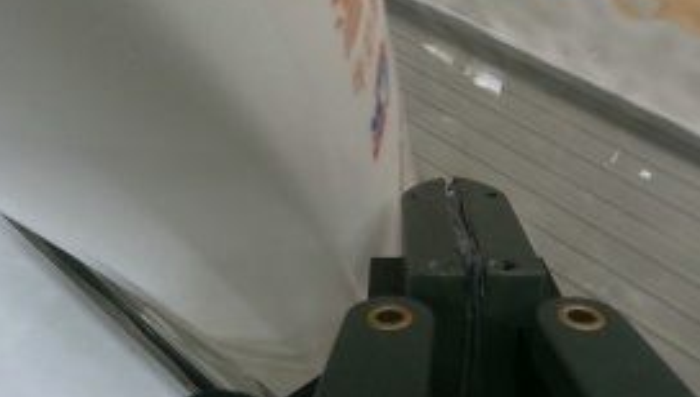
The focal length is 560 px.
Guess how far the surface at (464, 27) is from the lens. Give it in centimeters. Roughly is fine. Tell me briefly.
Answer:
The surface at (464, 27) sits 22 cm from the camera.
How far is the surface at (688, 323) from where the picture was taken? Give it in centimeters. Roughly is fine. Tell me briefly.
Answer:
Looking through the camera, the surface at (688, 323) is about 15 cm away.
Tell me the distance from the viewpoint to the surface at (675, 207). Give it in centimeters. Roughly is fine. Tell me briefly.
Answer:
Measured from the camera, the surface at (675, 207) is 17 cm away.
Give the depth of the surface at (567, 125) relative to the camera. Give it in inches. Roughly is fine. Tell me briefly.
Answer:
Relative to the camera, the surface at (567, 125) sits at a depth of 7 in.
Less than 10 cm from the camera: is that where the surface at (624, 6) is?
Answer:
No
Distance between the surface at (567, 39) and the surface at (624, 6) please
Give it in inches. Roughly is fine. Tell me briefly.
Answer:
The distance separating the surface at (567, 39) and the surface at (624, 6) is roughly 1 in.
